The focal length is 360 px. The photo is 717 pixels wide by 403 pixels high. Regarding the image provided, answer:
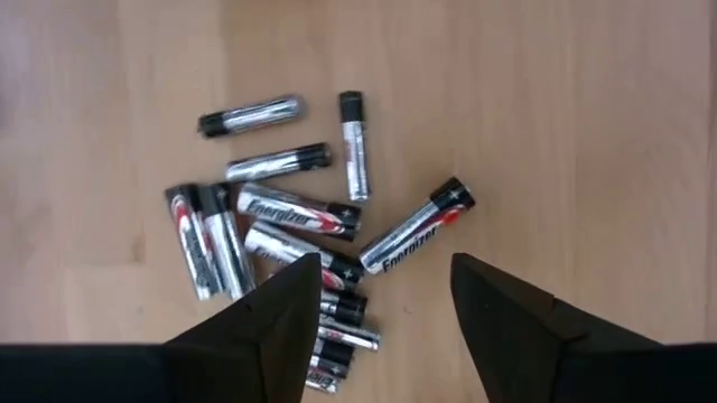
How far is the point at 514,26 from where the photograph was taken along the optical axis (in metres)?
0.134

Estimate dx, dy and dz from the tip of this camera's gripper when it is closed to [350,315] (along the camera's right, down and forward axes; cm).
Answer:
(-1.5, 2.5, 3.6)

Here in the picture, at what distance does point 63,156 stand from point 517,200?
7.88 inches

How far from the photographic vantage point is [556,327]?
0.203 ft

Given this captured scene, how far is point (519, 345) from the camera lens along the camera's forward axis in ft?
0.234

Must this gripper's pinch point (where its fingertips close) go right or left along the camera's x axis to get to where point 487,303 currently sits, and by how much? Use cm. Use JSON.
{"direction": "right", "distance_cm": 1.9}

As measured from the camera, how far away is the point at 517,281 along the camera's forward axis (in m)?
0.084

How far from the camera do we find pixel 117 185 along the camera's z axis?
6.41 inches

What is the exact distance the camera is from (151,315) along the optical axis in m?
0.166

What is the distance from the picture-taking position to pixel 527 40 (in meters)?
0.134

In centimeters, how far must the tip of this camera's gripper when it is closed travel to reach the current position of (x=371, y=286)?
4.4

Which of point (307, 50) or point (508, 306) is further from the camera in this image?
point (307, 50)

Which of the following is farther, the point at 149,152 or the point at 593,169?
the point at 149,152

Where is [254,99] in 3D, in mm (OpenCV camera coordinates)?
(-44, -44, 150)

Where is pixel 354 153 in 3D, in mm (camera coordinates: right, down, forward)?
(-3, -20, 140)

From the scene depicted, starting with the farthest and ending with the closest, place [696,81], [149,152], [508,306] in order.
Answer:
1. [149,152]
2. [696,81]
3. [508,306]

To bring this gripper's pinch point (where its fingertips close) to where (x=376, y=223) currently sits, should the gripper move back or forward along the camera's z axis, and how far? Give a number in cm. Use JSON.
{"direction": "forward", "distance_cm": 3.9}

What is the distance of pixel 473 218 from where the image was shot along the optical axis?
143 mm

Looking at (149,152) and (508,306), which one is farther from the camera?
(149,152)

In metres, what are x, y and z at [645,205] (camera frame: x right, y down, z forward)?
(0.106, 0.000, 0.134)

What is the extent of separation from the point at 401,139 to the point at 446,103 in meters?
0.022

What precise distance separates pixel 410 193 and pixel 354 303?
0.050 meters

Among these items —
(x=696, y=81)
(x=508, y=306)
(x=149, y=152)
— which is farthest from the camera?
(x=149, y=152)

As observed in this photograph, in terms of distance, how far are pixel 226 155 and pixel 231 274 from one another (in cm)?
5.0

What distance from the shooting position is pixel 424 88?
0.141 m

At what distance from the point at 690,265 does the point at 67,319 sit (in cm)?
26.9

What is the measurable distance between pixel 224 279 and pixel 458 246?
9.5 cm
